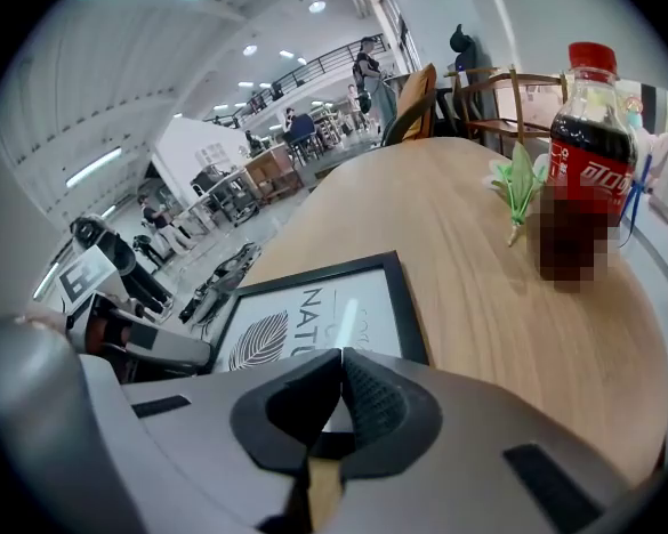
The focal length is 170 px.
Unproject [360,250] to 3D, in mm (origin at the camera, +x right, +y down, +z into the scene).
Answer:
(31, -20, 203)

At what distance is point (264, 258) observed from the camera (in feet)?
0.94

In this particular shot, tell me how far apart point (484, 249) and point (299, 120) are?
3356mm

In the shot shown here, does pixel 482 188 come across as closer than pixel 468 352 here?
No

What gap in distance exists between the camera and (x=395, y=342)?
4.45 inches

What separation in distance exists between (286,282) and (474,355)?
179 millimetres

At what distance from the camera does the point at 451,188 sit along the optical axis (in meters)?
0.22

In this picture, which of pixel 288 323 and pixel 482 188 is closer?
pixel 288 323

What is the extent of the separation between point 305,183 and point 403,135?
7.815ft

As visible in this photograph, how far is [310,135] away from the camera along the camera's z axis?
2.42 m

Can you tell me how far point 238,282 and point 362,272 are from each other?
1.20 m

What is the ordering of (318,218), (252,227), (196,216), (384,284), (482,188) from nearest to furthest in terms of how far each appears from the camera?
(384,284)
(482,188)
(318,218)
(252,227)
(196,216)

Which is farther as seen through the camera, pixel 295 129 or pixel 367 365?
pixel 295 129

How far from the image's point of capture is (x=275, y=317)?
0.533ft

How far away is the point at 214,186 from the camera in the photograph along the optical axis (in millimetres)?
2706

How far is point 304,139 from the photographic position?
2455 millimetres

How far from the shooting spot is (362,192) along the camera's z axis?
331 mm

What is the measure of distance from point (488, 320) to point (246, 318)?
8.84 inches

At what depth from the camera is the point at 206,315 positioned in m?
1.13

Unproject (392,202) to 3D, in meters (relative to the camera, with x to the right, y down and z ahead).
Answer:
(0.092, -0.102, 0.256)

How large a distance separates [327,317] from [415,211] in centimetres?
18.0

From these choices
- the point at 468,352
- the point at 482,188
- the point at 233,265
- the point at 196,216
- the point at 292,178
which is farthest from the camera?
the point at 196,216

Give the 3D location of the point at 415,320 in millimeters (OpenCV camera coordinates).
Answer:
(58, 38, 114)
